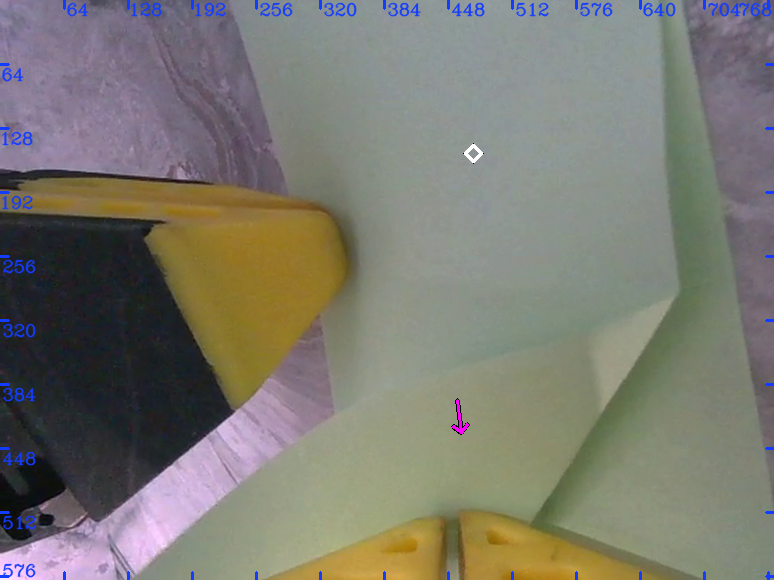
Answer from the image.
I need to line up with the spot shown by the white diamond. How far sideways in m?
Right: 0.003m
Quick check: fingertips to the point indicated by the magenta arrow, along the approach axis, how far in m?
0.011m
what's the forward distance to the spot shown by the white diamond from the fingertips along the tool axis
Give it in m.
0.025m
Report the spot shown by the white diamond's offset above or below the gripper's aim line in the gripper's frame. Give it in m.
Up: 0.061m
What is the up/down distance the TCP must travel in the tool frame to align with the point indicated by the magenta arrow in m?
Up: 0.014m
